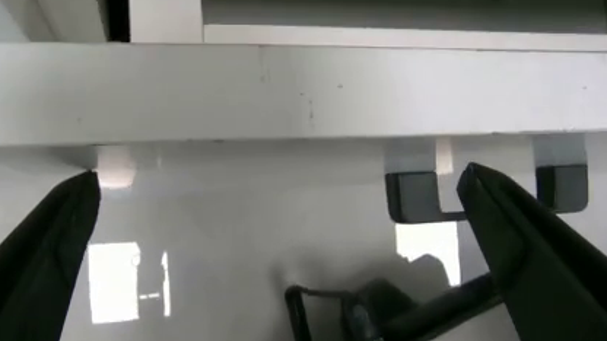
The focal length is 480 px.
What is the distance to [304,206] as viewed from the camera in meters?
0.638

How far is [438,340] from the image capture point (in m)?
0.440

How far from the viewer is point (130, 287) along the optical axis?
558 mm

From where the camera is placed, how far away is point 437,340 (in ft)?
1.444

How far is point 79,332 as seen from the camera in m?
0.533

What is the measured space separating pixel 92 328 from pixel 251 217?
239 millimetres

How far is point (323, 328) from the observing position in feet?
1.964

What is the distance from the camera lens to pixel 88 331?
0.537 m

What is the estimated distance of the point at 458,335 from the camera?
44.5 centimetres

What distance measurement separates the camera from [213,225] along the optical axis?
0.598m

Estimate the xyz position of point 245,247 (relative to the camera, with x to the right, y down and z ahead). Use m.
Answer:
(-0.075, 0.099, 0.605)

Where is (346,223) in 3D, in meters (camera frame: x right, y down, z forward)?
(0.056, 0.072, 0.652)

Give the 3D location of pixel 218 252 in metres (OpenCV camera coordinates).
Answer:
(-0.109, 0.105, 0.594)

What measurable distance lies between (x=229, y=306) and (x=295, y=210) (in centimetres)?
15.2

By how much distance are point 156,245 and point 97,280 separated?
0.273 feet

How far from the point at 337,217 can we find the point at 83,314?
0.346 m
